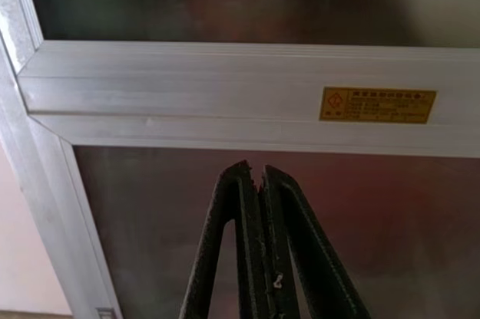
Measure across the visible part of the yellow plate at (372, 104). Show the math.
Physical span ≈ 8.8 cm
Endpoints: (320, 103), (433, 107)
Apparent span = √((433 - 320)² + (107 - 103)²) = 113 px
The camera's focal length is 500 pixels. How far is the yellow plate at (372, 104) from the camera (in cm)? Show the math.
Depth = focal length · physical span / apparent span = 500 · 8.8 / 113 = 38.9 cm
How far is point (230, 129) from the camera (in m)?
0.431
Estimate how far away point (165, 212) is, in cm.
52.1
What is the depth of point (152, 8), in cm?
36.8
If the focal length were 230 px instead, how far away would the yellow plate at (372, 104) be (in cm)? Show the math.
Depth = focal length · physical span / apparent span = 230 · 8.8 / 113 = 17.9 cm
